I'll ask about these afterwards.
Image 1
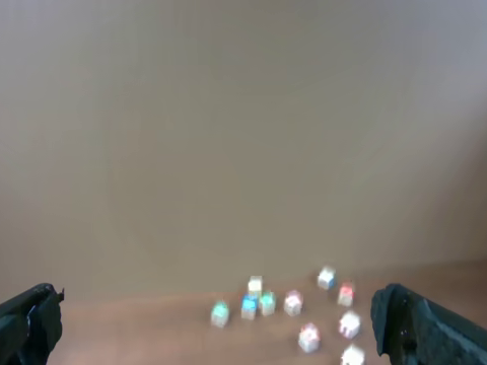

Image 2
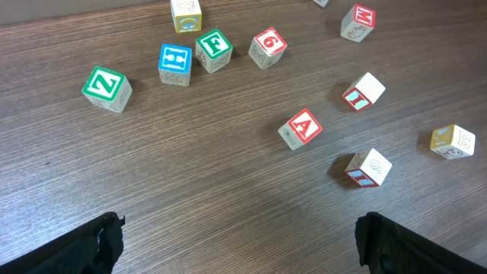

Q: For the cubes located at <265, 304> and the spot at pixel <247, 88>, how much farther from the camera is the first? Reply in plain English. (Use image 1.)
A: Approximately 107 mm.
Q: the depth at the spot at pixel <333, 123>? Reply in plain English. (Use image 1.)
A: 737 mm from the camera.
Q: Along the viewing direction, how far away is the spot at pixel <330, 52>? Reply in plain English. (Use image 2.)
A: I'd estimate 326 mm.
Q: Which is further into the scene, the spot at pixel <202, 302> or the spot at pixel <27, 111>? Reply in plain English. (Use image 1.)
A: The spot at pixel <202, 302>, it's more distant.
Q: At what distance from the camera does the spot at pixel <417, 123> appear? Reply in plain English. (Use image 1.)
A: That's 785 mm.
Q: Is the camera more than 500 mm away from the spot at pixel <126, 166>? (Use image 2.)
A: no
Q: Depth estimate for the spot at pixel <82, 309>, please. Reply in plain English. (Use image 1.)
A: The depth is 766 mm.
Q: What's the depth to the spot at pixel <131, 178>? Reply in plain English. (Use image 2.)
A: That's 238 mm.
